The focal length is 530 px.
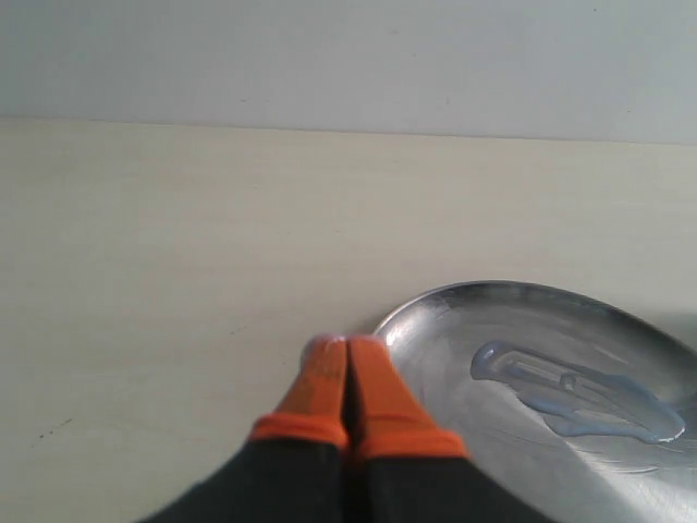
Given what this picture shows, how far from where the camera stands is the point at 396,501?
63 millimetres

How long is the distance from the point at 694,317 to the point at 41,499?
46.3 cm

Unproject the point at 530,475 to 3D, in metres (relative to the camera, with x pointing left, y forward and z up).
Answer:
(-0.103, 0.304, -0.134)

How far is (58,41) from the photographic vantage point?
580 millimetres

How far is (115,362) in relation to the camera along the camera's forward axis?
0.343 meters

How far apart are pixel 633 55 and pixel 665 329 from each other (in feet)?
1.295

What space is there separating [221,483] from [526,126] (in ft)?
2.321

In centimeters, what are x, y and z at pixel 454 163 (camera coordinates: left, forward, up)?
(-12.8, 63.3, 8.6)

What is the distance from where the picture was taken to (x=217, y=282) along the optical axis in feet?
1.366

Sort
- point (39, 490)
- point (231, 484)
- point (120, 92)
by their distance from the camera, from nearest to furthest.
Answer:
point (231, 484) → point (39, 490) → point (120, 92)

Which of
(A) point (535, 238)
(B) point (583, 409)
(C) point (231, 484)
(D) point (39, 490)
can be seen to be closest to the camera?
(C) point (231, 484)

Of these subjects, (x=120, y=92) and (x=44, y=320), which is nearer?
(x=44, y=320)

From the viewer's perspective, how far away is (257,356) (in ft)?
1.172

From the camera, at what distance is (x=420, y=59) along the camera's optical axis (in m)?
0.635

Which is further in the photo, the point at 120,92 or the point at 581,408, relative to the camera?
the point at 120,92

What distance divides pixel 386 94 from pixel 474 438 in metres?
0.447

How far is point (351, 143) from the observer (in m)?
0.653

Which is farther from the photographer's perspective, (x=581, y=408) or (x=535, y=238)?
(x=535, y=238)

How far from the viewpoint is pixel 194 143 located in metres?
0.614

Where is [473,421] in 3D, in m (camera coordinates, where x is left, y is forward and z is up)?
(-0.078, 0.330, -0.113)

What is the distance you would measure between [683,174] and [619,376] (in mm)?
404

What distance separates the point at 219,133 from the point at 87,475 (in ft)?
1.440

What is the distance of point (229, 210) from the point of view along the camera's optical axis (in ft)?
1.652
